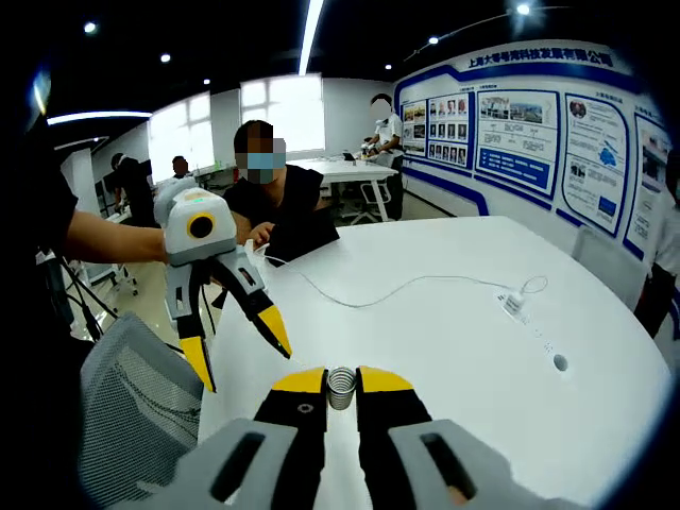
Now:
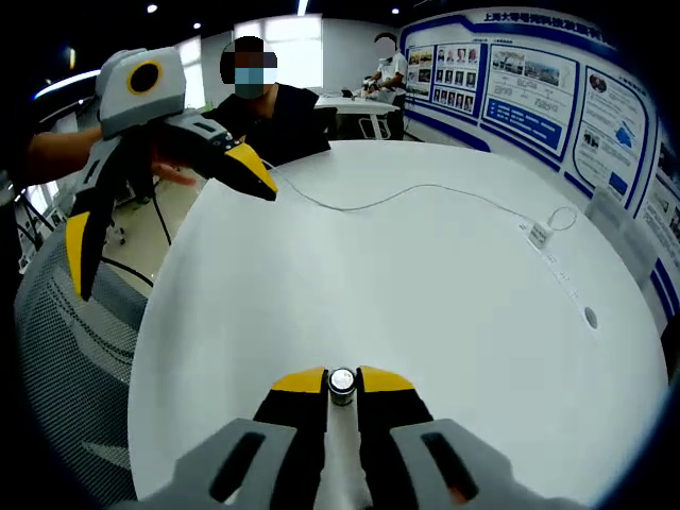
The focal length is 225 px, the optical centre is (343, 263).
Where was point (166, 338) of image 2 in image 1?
[230, 405]
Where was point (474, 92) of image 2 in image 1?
[466, 144]
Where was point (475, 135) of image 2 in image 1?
[470, 187]
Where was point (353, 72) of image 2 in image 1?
[353, 132]
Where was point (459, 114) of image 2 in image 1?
[454, 167]
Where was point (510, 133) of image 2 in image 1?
[502, 180]
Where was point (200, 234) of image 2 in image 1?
[242, 323]
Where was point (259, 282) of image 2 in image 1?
[299, 366]
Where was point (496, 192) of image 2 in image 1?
[482, 266]
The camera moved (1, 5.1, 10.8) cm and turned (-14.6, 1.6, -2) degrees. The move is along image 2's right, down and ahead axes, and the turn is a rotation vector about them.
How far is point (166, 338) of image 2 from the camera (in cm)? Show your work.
Same point in image 1: (230, 405)
Lens distortion: too large to triangulate
Depth by eye ≈ 16.6 cm
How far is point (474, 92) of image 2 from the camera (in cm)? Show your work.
Same point in image 1: (466, 144)
Lens distortion: too large to triangulate
Depth by eye ≈ 175.7 cm
